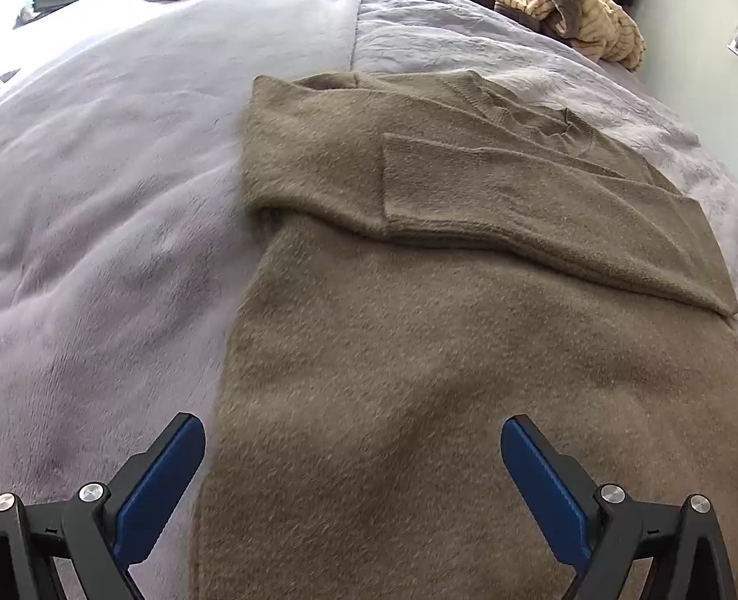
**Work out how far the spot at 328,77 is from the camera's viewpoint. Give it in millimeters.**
263 mm

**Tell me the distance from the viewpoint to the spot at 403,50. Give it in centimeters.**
32 cm

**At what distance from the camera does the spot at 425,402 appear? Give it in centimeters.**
13 cm

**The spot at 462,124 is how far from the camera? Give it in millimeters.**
244 mm

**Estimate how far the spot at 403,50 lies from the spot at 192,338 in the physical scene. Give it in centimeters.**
36 cm

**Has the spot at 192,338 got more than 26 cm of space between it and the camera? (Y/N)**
N

